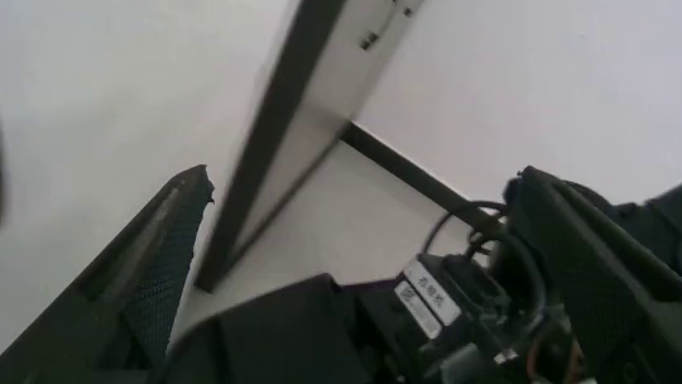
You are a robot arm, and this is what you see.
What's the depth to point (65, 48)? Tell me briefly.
Depth: 17.9 cm.
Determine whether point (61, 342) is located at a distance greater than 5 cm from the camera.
yes
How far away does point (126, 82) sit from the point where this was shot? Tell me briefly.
It's about 22.9 cm away.
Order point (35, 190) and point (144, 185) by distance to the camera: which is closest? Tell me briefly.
Pretty sure it's point (35, 190).
